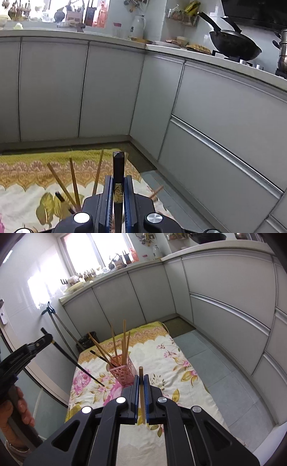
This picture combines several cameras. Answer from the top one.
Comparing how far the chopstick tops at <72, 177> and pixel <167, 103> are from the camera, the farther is pixel <167, 103>.
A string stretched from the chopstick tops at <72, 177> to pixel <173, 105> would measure 710 millimetres.
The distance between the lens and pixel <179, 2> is 1512 millimetres.
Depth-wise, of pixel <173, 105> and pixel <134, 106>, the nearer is pixel <173, 105>.
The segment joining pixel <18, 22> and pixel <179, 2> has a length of 1408 millimetres.
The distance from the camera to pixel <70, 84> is 1076 millimetres.
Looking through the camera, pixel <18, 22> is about 1145 millimetres away.
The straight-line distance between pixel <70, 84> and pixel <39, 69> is 215 millimetres.
